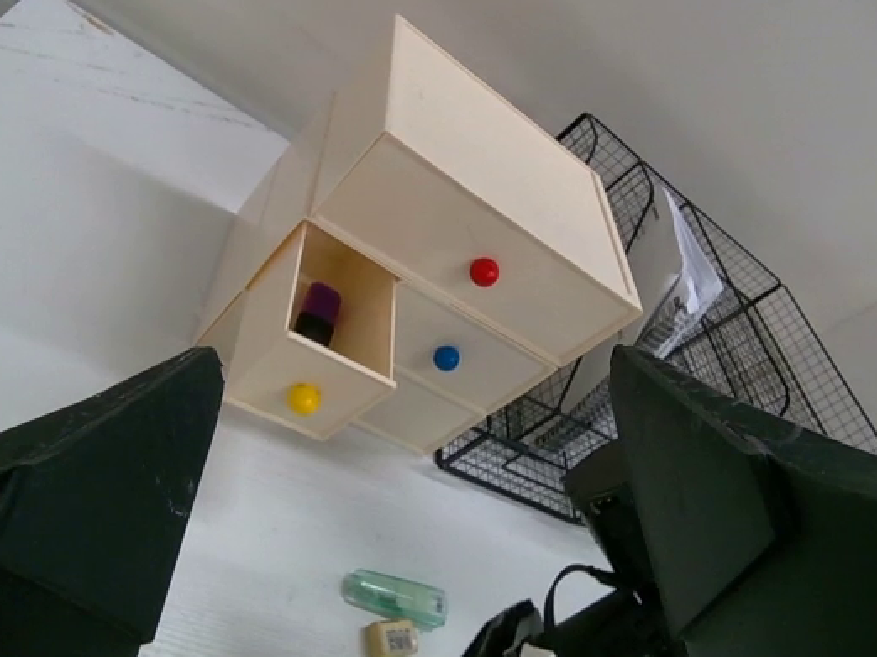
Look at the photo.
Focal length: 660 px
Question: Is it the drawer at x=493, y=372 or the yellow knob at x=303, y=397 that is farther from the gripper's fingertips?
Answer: The drawer.

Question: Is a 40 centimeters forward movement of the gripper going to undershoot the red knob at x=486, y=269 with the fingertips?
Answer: No.

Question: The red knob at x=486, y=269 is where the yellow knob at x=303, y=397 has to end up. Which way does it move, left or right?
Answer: Right.

